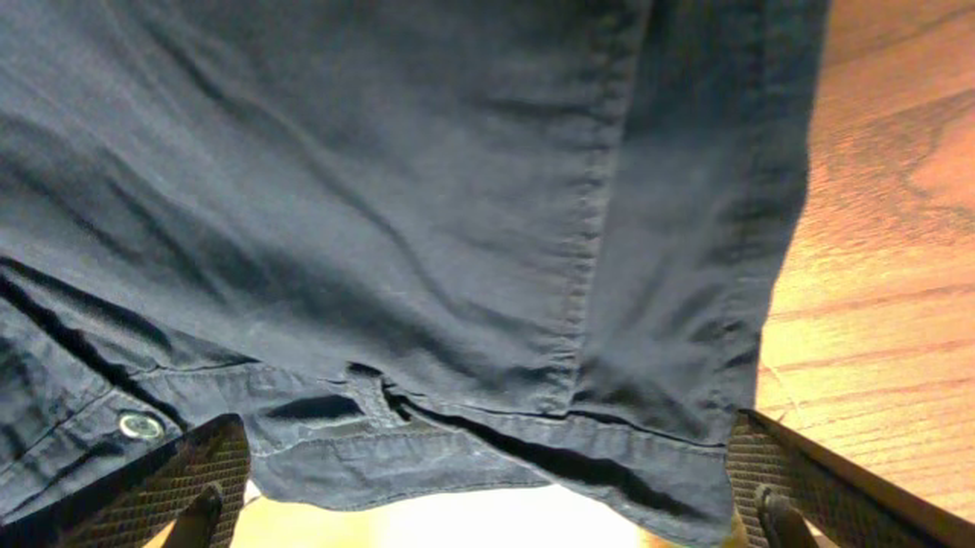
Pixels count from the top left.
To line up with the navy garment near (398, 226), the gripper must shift left.
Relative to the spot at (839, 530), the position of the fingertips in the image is higher.
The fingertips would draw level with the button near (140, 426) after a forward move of 8.8 cm.
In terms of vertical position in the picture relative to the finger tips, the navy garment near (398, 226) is further up.
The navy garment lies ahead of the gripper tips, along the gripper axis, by 6.4 cm.
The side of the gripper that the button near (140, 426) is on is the left.
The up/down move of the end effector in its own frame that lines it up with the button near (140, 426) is 7.5 cm down.
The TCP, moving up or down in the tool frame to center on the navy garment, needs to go 2.4 cm up.
